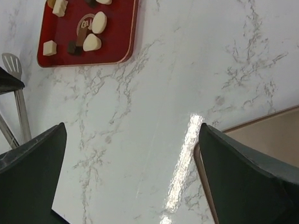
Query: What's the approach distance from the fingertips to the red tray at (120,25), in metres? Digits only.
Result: 0.31
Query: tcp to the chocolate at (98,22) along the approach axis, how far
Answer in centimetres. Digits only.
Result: 31
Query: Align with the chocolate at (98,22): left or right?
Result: left
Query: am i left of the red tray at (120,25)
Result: No
